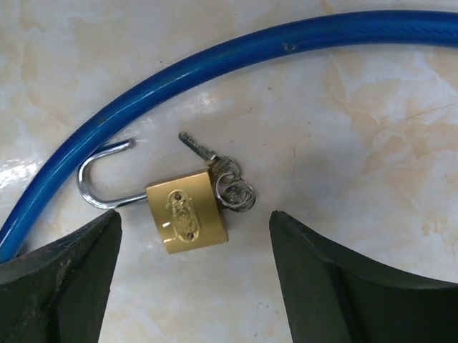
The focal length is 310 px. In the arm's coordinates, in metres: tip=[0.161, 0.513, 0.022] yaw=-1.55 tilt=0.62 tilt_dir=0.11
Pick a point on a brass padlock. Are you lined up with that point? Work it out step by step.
Brass padlock: pixel (179, 196)
Spot straight below the gripper: (198, 216)
Error right in the image: about -0.009 m
Error up in the image: about 0.010 m
Image right, in the arm's axes = (cos(yaw), sin(yaw)) = (cos(-1.55), sin(-1.55)) = (0.021, -1.000)
Image up, in the arm's axes = (-sin(yaw), cos(yaw)) = (1.000, 0.021)
Move = error right * image right + error up * image up = -0.009 * (0.021, -1.000) + 0.010 * (1.000, 0.021) = (0.010, 0.009) m
New position = tip + move = (0.161, 0.513) + (0.010, 0.009) = (0.171, 0.522) m
Distance to move = sqrt(0.010^2 + 0.009^2) = 0.013 m
Lined up (within 0.02 m)? 0.013 < 0.02, so yes
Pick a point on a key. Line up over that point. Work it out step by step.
Key: pixel (224, 164)
Spot straight below the gripper: (198, 216)
Error right in the image: about 0.012 m
Error up in the image: about 0.025 m
Image right, in the arm's axes = (cos(yaw), sin(yaw)) = (cos(-1.55), sin(-1.55)) = (0.021, -1.000)
Image up, in the arm's axes = (-sin(yaw), cos(yaw)) = (1.000, 0.021)
Move = error right * image right + error up * image up = 0.012 * (0.021, -1.000) + 0.025 * (1.000, 0.021) = (0.025, -0.011) m
New position = tip + move = (0.161, 0.513) + (0.025, -0.011) = (0.186, 0.502) m
Distance to move = sqrt(0.025^2 + (-0.011)^2) = 0.027 m
Lined up to begin with (within 0.02 m)? 0.027 >= 0.02, so no
